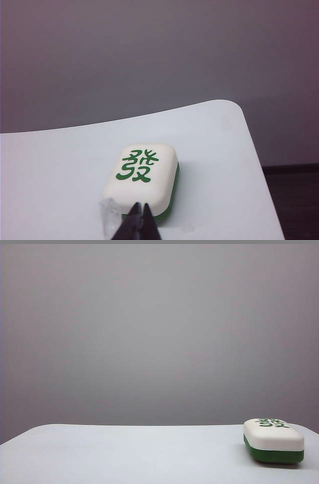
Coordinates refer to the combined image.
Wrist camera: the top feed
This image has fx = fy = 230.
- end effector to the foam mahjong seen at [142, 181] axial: 13 centimeters
